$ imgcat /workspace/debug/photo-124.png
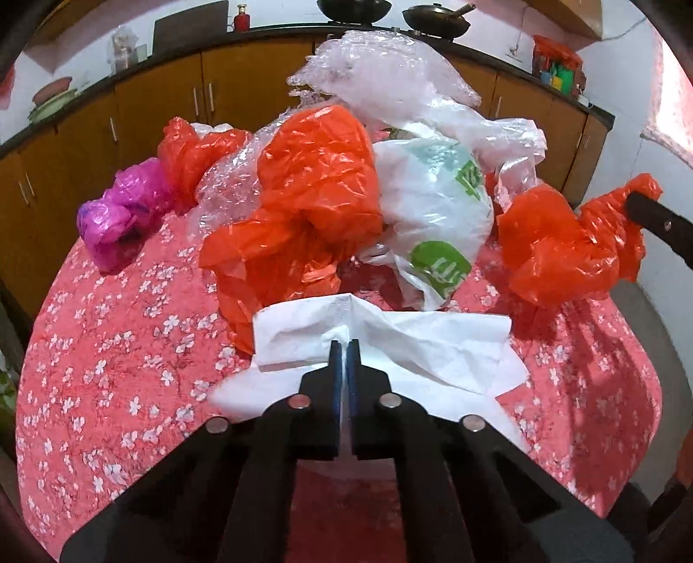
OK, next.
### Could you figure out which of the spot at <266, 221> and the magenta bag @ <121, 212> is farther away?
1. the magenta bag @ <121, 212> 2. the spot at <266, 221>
1

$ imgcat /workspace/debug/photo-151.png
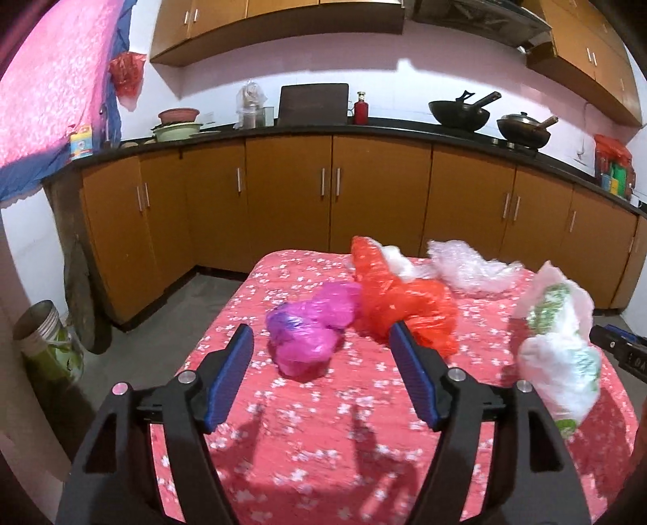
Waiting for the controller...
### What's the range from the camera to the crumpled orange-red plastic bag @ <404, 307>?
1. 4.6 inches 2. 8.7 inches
2

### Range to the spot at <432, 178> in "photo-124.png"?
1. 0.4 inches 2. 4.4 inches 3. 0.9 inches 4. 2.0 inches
2

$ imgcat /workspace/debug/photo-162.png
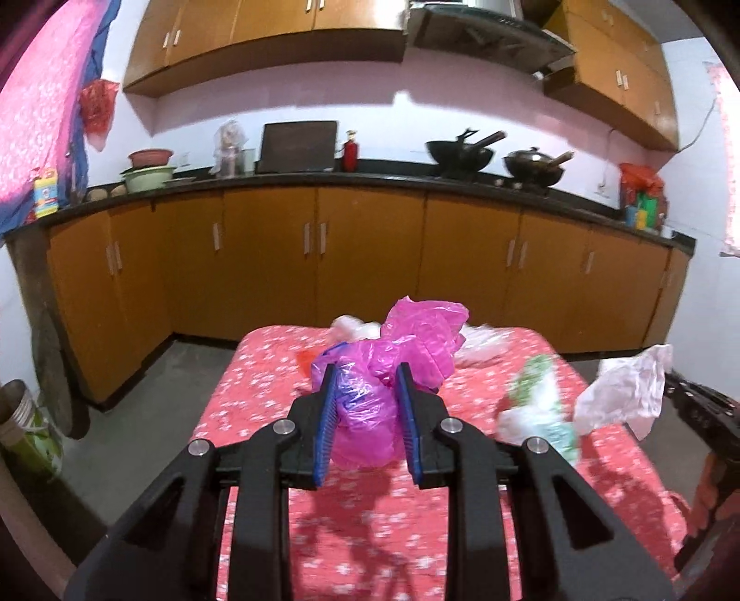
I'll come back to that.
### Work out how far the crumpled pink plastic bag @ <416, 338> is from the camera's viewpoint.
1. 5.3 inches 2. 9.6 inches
1

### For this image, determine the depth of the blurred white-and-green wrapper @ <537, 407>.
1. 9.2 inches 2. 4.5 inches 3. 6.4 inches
1

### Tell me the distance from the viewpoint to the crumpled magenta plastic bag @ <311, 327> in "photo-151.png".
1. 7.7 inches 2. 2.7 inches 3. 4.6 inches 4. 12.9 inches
1

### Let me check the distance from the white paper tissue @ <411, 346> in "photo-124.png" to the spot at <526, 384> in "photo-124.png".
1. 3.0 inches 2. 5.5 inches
1

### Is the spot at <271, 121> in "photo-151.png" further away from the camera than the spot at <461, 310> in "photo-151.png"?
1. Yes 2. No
1

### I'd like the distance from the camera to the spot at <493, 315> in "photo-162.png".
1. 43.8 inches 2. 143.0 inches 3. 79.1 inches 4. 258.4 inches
1

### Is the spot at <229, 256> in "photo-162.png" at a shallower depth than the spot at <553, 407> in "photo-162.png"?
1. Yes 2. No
2

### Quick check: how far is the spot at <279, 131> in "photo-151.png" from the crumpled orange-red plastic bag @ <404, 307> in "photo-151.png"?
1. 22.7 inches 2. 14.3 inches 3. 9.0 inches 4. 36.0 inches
4

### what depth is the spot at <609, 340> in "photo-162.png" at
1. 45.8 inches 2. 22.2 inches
1

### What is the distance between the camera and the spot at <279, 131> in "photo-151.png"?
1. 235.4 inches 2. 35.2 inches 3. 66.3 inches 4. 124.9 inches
2

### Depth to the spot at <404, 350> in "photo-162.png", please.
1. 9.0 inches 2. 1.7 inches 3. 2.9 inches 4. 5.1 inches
4

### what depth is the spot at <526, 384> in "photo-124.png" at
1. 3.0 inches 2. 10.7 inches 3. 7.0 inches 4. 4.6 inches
4

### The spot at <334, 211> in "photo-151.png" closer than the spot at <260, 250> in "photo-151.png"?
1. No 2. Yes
2

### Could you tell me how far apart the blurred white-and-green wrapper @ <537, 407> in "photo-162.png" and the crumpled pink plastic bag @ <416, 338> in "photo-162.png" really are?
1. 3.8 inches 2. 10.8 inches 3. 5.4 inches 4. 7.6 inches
4

